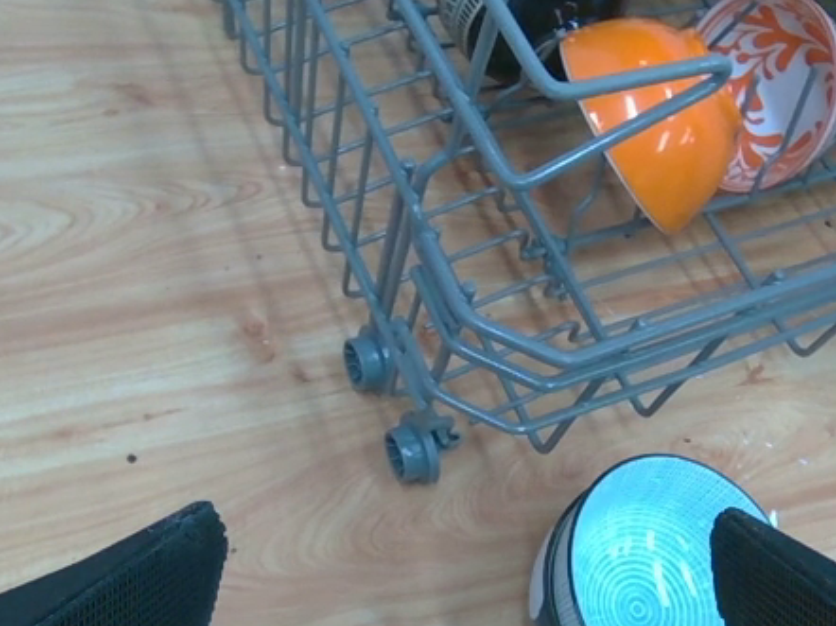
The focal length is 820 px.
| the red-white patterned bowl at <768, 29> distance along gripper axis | 39 centimeters |
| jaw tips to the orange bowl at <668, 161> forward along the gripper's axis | 26 centimeters |
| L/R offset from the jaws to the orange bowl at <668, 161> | right: 9 centimeters |
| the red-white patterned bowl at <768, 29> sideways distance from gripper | right: 16 centimeters |
